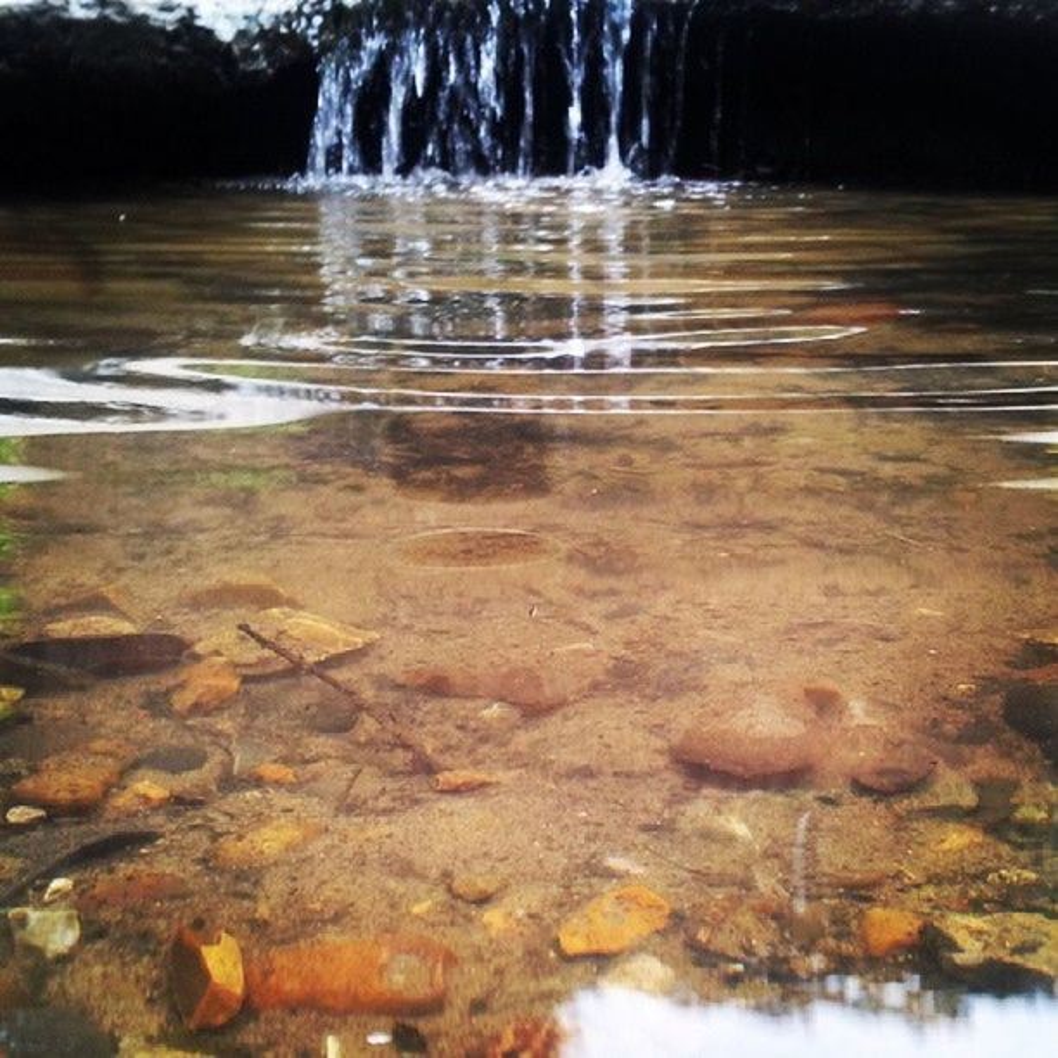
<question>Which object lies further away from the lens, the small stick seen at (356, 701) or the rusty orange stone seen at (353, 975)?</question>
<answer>The small stick.</answer>
